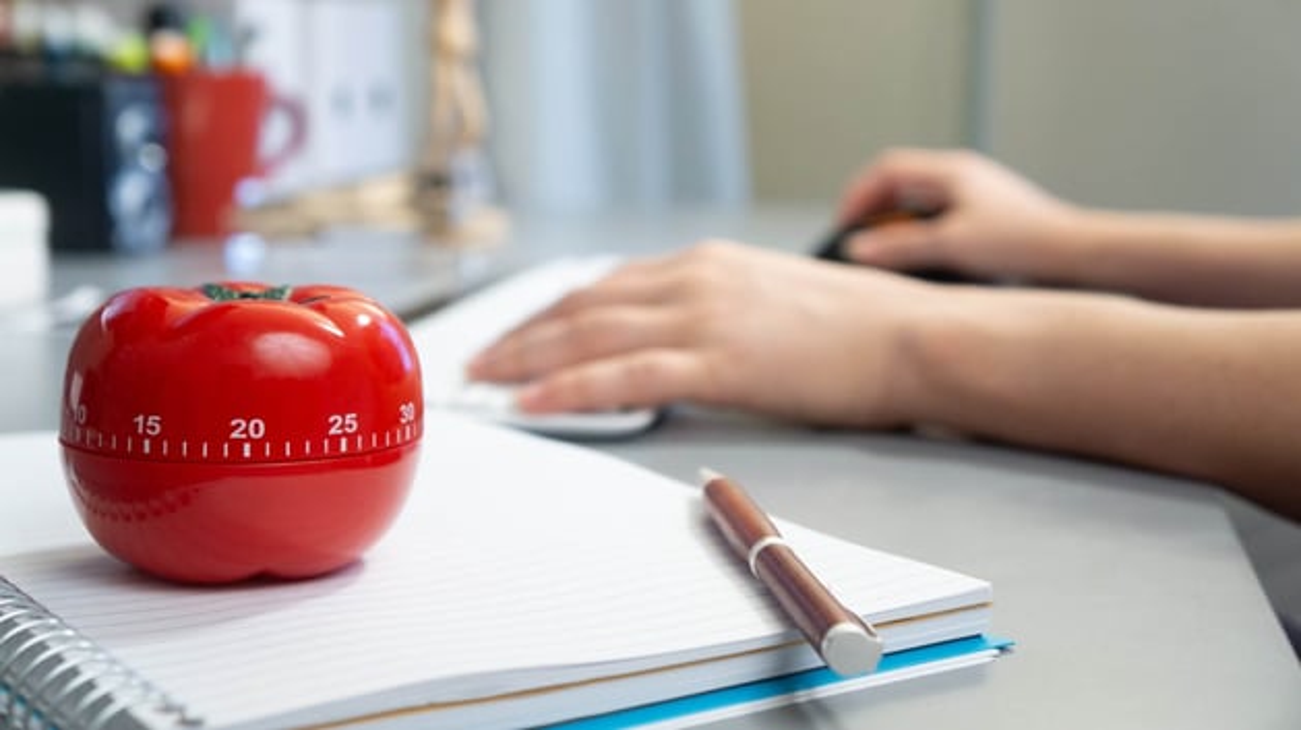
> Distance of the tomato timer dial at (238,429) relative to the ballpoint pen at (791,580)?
Roughly 121mm.
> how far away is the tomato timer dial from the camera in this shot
510mm from the camera.
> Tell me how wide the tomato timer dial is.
Close to 62mm.
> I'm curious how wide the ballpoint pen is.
The ballpoint pen: about 9mm.
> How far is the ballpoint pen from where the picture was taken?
About 505mm from the camera.
